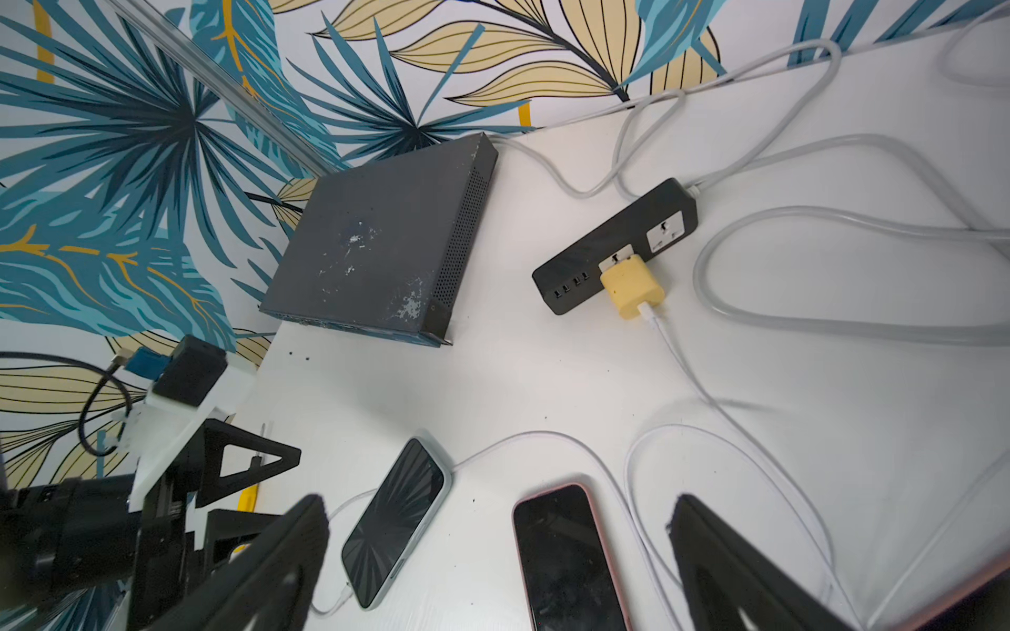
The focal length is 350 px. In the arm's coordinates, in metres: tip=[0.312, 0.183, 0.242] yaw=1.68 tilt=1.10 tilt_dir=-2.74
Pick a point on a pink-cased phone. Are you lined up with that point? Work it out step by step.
Pink-cased phone: pixel (566, 485)
Going straight down, the gripper lands at: (648, 537)
Gap right in the picture ≈ -0.057 m
Gap up in the picture ≈ 0.036 m
Picture right, in the arm's axes = (cos(yaw), sin(yaw)) = (cos(1.68), sin(1.68)) = (-0.109, 0.994)
Picture up, in the arm's axes = (-sin(yaw), cos(yaw)) = (-0.994, -0.109)
Move = gap right × picture right + gap up × picture up = -0.057 × (-0.109, 0.994) + 0.036 × (-0.994, -0.109) = (-0.030, -0.061) m
Goal = tip + move = (0.312, 0.183) + (-0.030, -0.061) = (0.282, 0.122) m
Length of the move = √((-0.030)² + (-0.061)²) = 0.068 m
Lined up (within 0.02 m)? 0.068 ≥ 0.02, so no
